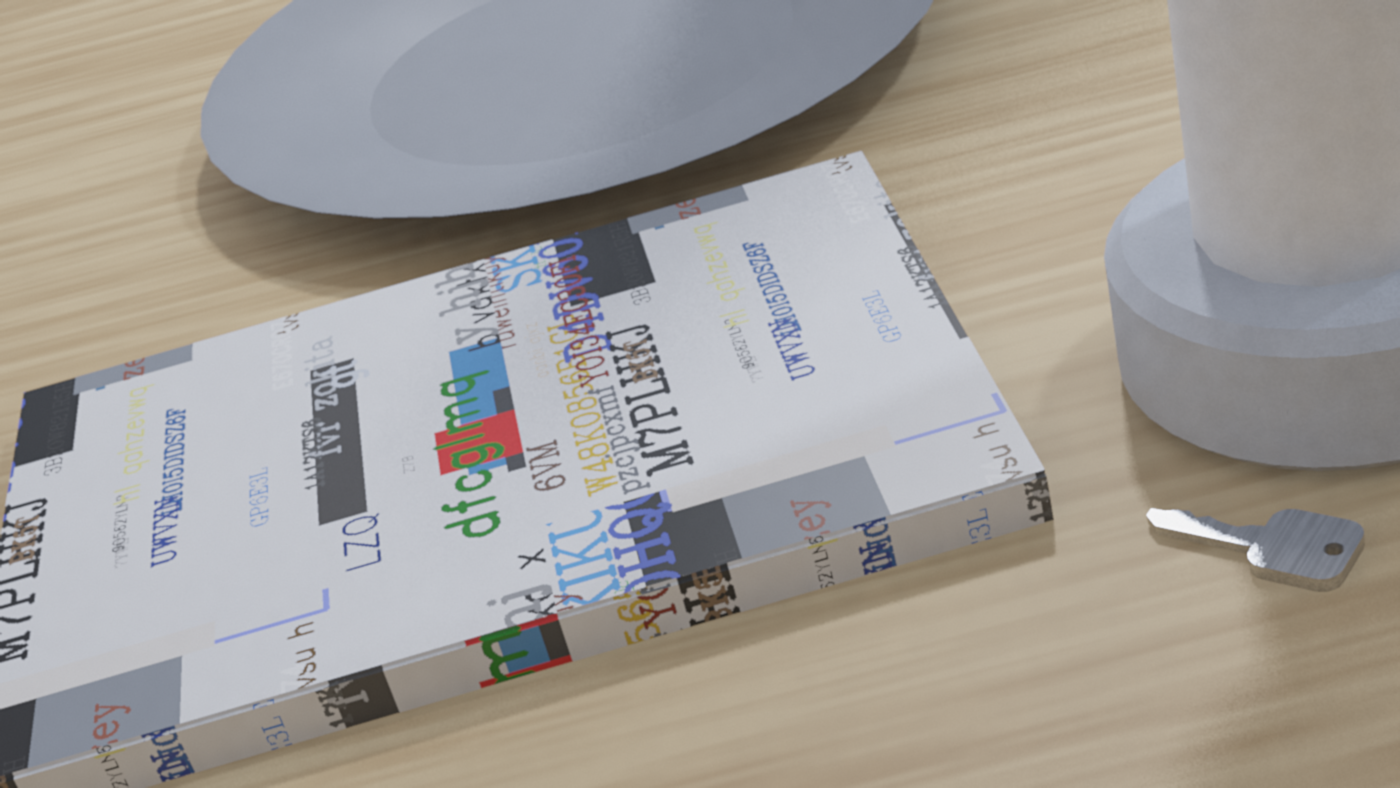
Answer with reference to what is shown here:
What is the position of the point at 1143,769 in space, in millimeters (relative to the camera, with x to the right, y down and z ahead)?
(79, 67, 388)

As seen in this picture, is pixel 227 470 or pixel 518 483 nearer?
pixel 518 483

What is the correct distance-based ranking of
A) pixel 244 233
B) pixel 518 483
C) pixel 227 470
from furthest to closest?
pixel 244 233 > pixel 227 470 > pixel 518 483

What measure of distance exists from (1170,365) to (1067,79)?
0.182m

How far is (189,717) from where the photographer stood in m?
0.440

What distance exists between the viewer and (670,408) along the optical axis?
1.622 feet

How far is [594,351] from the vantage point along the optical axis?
0.522m

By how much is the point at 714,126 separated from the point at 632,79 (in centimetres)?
6.6

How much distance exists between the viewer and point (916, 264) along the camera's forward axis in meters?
0.522

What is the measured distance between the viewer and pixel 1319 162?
0.422 metres

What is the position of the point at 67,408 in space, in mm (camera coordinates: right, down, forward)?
(-162, 4, 556)

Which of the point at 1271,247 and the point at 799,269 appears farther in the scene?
the point at 799,269

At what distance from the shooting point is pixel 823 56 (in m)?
0.630

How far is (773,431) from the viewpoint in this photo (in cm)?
47.8

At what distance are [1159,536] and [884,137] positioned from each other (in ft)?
0.652

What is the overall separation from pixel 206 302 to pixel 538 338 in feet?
0.424

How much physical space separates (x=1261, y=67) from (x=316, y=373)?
0.246 meters

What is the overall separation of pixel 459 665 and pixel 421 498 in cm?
5.6

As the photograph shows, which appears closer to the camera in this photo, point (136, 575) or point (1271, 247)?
point (1271, 247)

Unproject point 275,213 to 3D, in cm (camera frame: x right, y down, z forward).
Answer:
(-12.7, -5.4, 65.1)

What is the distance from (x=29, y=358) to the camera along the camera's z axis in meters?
0.610

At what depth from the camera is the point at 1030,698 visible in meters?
0.409

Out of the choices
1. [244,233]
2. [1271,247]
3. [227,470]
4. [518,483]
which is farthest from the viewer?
[244,233]
